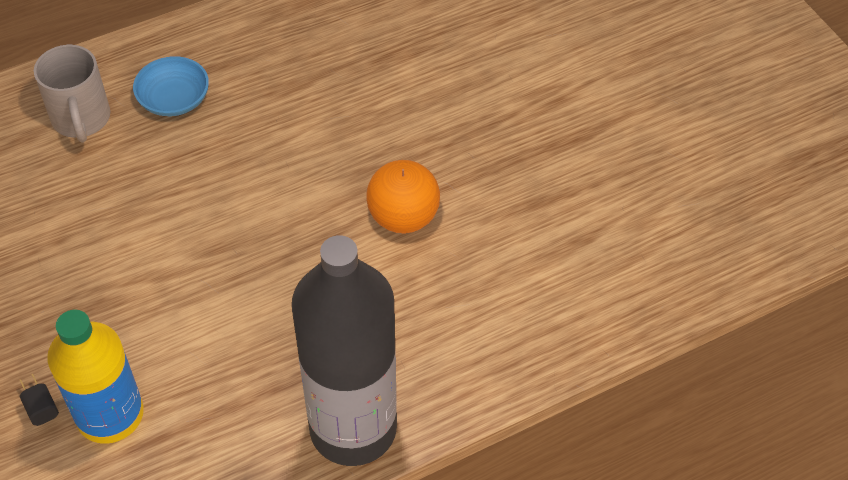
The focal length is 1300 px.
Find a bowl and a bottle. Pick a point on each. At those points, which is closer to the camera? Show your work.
Bowl: at (171, 86), depth: about 154.9 cm
Bottle: at (94, 378), depth: about 118.7 cm
Compare the depths: 118.7 < 154.9
Answer: bottle
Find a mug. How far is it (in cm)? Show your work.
Position in the image: (75, 103)
Edges: (57, 46), (87, 135)
Apparent size = sqrt((87 - 57)^2 + (135 - 46)^2) = 94 px
Physical size: about 10.7 cm
Depth = focal length * physical size / apparent size = 1300 * 10.7 / 94 = 148.0 cm
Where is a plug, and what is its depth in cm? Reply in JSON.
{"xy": [38, 403], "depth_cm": 128.2}
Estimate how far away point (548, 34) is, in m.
1.61
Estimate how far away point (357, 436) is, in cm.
122.2
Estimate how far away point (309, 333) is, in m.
1.09
